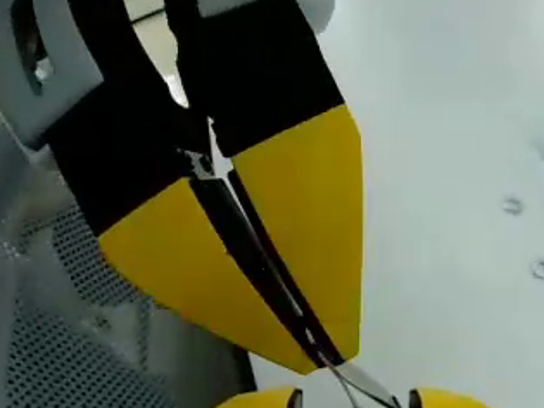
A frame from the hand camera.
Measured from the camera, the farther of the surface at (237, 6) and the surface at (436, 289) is the surface at (436, 289).
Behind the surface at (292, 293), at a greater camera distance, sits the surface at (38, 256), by 10 centimeters.
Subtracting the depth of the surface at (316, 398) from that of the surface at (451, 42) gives 23 centimeters.
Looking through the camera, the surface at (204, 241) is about 6 centimeters away.
